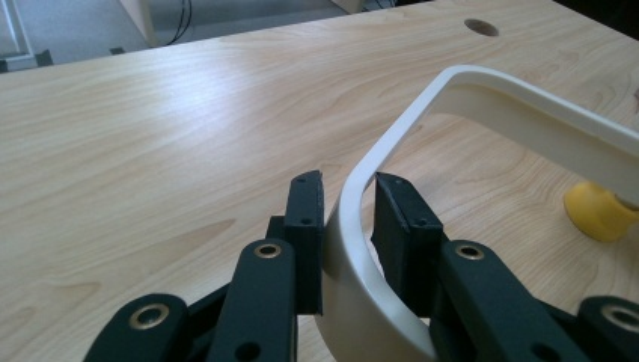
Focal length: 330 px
Can you estimate how far the curved handle @ 356,227 is from pixel 151,92 (centimeters)? Return JSON.
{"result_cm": 23.0}
What depth would a depth sensor at the camera report for the curved handle @ 356,227 (centimeters)? Return JSON.
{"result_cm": 8.6}
I want to know how far pixel 469,187 is from the camera. Measure in centimeters. Return JSON.
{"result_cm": 24.1}
Does pixel 175,24 sit beyond the 110 centimeters mark from the camera? Return JSON.
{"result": true}
